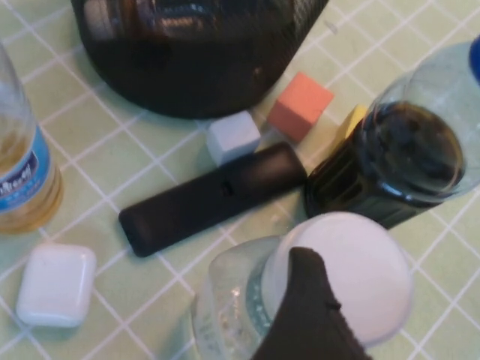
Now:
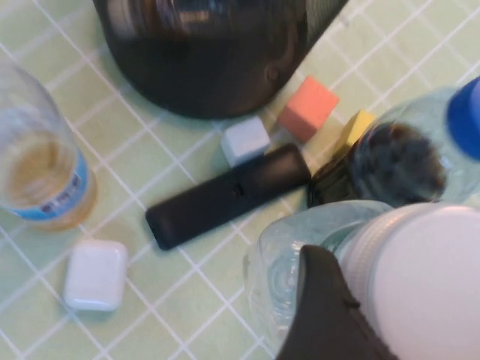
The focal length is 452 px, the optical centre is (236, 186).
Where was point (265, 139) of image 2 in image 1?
[255, 133]
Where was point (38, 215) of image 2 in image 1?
out of view
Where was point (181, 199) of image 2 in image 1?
[161, 199]
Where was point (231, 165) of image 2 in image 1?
[218, 164]
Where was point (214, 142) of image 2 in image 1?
[198, 141]
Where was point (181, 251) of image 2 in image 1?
[160, 258]
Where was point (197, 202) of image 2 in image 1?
[179, 203]
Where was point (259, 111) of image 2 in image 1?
[247, 109]
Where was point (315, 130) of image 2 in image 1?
[309, 126]
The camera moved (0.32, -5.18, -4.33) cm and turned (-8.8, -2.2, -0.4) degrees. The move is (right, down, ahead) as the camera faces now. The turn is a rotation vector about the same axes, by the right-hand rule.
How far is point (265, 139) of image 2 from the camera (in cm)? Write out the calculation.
Match in image 1: (255, 133)
Lens distortion: small
Without the rotation = (255, 133) rotated by (8.8, 2.2, 0.4) degrees = (274, 61)
Disparity in y = 61 - 139 = -78 px
Pixels from centre = 61 - 186 = -125 px
Depth = (focal length · move down - pixels from centre · move ahead) / disparity = (452 · (-5.18) - (-125) · (-4.33)) / (-78) = (-2341.36 - 541.25) / (-78) = -2882.61 / (-78) = 37.0 cm
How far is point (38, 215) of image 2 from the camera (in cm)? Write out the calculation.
Match in image 1: out of view, so can't triangulate
Estimated depth ≈ 28.5 cm
